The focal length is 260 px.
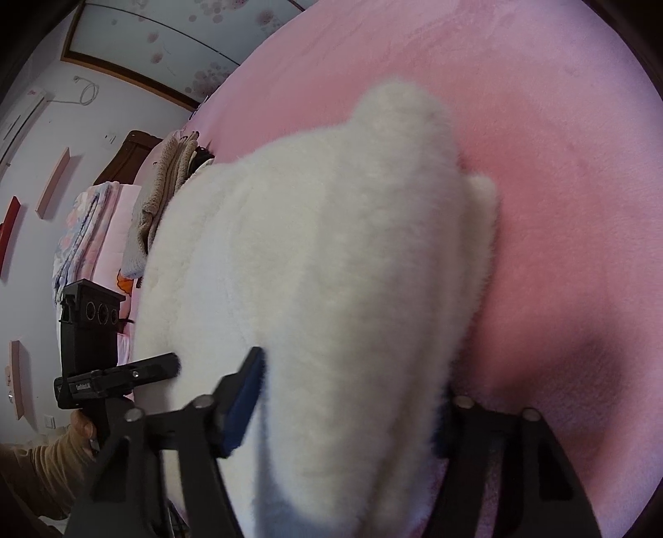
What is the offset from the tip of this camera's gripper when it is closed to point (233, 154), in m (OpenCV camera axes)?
(-0.151, -0.234, 0.201)

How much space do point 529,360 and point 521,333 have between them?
0.010 metres

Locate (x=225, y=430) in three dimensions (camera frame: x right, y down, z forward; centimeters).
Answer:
(-3.3, 4.5, 6.4)

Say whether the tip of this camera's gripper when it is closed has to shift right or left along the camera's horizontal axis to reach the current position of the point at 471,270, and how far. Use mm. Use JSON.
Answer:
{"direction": "right", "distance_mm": 51}

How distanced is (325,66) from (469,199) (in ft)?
0.915

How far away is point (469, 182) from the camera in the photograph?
0.293ft

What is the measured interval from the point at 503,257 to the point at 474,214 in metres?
0.020

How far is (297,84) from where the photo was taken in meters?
0.259

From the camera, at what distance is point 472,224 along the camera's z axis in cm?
8.6

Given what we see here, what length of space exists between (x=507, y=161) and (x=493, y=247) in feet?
0.143

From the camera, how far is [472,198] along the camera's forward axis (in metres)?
0.087

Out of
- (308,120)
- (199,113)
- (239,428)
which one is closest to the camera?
(239,428)

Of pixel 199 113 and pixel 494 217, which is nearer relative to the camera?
pixel 494 217

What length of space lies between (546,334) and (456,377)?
39 millimetres

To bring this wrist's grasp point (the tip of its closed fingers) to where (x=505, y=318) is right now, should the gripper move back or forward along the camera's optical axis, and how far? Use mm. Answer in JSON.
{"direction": "back", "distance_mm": 53}

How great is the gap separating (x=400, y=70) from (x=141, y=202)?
597mm

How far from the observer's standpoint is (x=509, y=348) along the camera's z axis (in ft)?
0.240

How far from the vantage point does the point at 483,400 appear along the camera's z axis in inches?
2.96

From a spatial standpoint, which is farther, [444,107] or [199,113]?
[199,113]

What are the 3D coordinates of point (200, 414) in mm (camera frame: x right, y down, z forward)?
(-43, 42, 67)

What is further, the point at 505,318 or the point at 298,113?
the point at 298,113

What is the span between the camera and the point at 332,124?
0.579 ft

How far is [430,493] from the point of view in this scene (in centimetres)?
7.2

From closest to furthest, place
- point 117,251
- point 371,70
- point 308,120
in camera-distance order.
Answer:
point 371,70 → point 308,120 → point 117,251

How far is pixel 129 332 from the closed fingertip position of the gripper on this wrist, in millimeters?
982

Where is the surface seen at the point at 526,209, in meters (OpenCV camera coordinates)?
(0.077, -0.030, 0.076)

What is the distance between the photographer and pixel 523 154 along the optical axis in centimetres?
7.9
